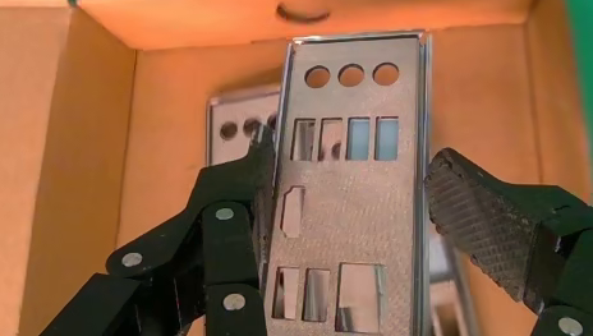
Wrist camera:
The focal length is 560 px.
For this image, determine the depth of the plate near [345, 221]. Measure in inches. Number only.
6.1

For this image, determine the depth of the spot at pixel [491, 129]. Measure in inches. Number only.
7.9

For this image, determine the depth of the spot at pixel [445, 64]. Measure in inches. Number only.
8.3

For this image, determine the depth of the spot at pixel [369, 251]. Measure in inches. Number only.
5.9

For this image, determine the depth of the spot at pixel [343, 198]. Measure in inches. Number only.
6.2

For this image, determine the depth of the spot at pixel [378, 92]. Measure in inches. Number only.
6.7

